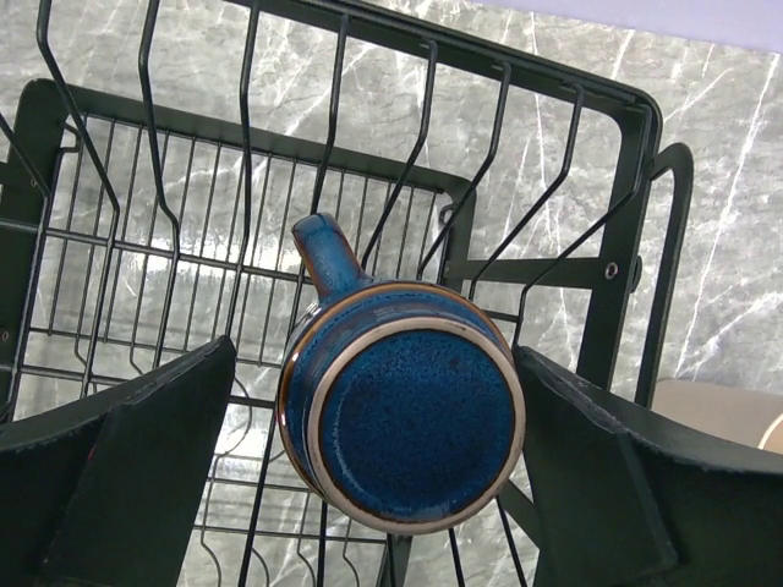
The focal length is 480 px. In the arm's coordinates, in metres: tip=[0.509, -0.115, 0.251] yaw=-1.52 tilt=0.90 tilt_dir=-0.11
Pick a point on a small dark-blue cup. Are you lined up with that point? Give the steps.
Small dark-blue cup: at (401, 422)
Spot straight below the gripper: (370, 353)
Error right in the picture ≈ 0.000 m
Error up in the picture ≈ -0.010 m
Picture right, in the arm's axes = (cos(yaw), sin(yaw)) = (cos(-1.52), sin(-1.52)) = (0.051, -0.999)
Picture up, in the arm's axes = (-sin(yaw), cos(yaw)) = (0.999, 0.051)
Move = error right × picture right + error up × picture up = 0.000 × (0.051, -0.999) + (-0.010) × (0.999, 0.051) = (-0.010, -0.001) m
Goal = tip + move = (0.509, -0.115) + (-0.010, -0.001) = (0.499, -0.116) m
Distance to move = √((-0.010)² + (-0.001)²) = 0.010 m
Lined up (within 0.02 m)? 0.010 < 0.02, so yes
